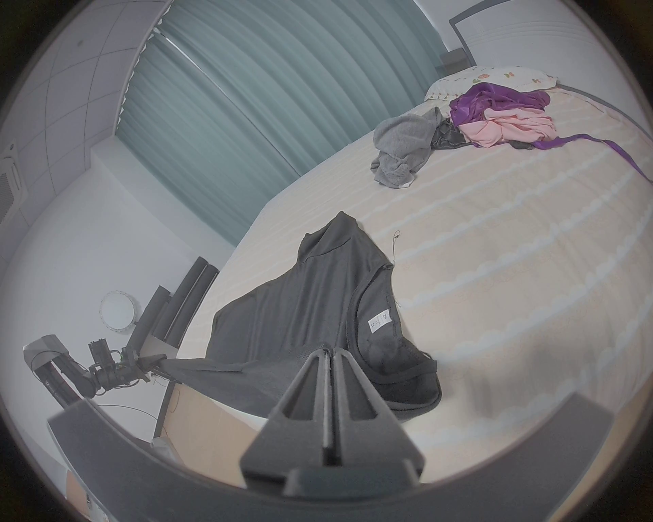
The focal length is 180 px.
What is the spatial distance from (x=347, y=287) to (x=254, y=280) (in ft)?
1.289

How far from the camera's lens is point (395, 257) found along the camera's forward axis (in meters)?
0.266

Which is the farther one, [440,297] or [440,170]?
[440,170]

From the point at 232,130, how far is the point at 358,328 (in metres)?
1.981

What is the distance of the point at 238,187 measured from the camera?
179.2 cm

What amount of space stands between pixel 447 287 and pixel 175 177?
2831 mm

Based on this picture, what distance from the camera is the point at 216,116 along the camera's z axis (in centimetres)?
120.4

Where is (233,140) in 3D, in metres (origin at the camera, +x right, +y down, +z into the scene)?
(-0.907, -1.191, 1.396)

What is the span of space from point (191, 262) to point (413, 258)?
268.2 cm

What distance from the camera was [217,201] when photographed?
77.34 inches

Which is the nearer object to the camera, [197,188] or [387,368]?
[387,368]

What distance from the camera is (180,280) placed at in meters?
1.903

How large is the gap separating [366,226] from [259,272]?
390mm

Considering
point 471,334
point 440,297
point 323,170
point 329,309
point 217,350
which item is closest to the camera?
point 471,334

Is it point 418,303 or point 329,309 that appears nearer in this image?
point 418,303

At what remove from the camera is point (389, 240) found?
0.296m

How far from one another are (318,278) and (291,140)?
1.553 meters

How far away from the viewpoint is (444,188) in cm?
28.2

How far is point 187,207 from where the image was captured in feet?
6.785

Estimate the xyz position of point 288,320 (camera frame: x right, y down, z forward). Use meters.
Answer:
(-0.072, 0.113, 0.325)

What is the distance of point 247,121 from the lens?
126.2 cm

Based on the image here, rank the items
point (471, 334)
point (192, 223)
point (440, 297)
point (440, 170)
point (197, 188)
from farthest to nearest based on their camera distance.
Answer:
point (192, 223)
point (197, 188)
point (440, 170)
point (440, 297)
point (471, 334)

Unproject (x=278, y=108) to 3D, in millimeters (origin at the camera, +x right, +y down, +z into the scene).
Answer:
(-403, -1299, 1177)
